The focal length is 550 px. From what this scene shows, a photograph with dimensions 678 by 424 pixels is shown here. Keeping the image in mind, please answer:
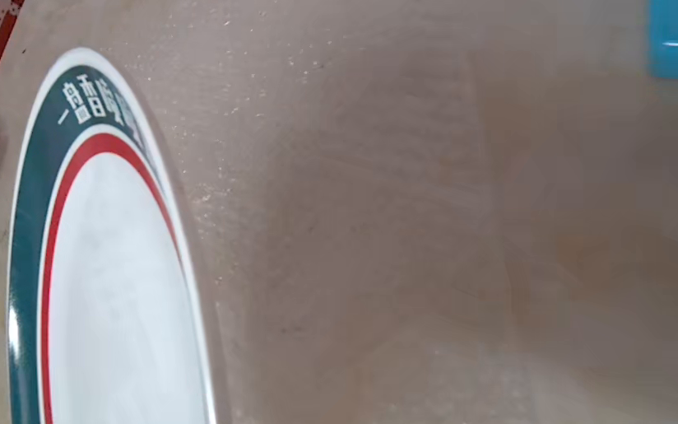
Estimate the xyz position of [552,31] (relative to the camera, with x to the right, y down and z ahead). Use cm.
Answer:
(8.5, -7.0, 25.4)

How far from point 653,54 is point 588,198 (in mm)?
51

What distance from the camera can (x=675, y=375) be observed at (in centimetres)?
20.0

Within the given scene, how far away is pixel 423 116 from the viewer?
0.272 meters

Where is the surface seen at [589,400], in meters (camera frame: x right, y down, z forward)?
(0.079, 0.058, 0.208)

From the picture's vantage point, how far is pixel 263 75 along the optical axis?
336 millimetres

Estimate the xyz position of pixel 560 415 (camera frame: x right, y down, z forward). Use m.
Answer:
(0.071, 0.064, 0.211)

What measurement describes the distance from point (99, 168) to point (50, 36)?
473 millimetres

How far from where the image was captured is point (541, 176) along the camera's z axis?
23.8 centimetres

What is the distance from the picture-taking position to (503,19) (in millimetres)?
266

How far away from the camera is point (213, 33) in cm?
37.8

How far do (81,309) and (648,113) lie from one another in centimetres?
21.0

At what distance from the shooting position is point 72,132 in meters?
0.158

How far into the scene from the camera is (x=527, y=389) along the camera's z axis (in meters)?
0.218

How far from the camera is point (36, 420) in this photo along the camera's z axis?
19.1 centimetres
